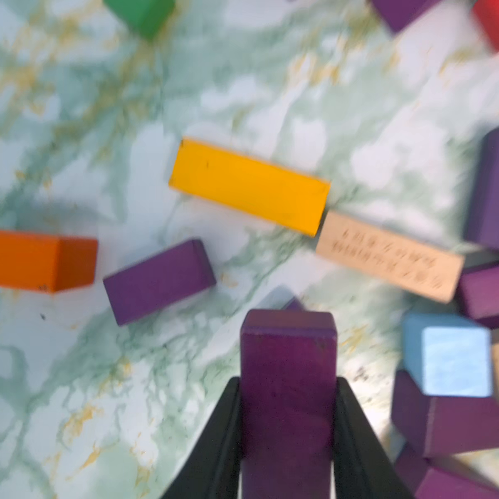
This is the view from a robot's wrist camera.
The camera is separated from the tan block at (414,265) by 15 centimeters.
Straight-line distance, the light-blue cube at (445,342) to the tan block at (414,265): 4 centimeters.
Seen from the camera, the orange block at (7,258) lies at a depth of 15 centimeters.
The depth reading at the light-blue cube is 13 centimeters.
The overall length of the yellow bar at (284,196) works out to 9 centimeters.
